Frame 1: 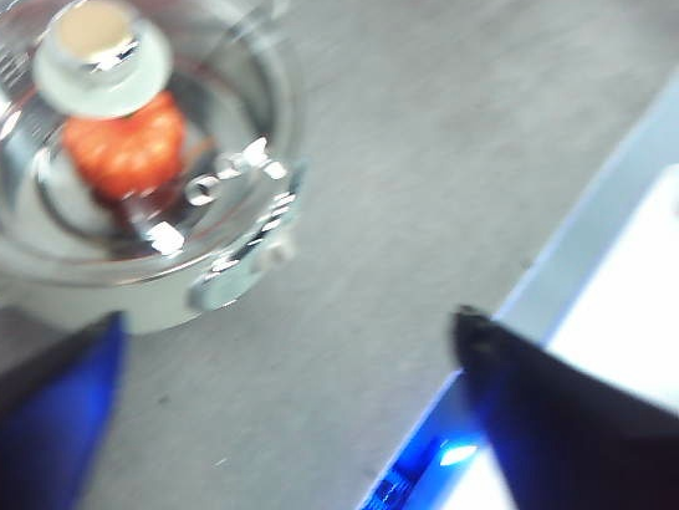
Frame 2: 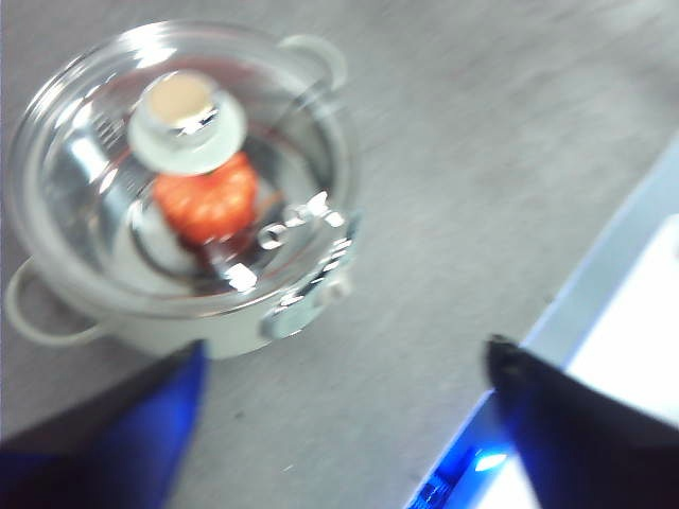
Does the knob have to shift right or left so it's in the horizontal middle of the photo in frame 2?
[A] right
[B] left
[A]
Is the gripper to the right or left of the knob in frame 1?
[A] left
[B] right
[B]
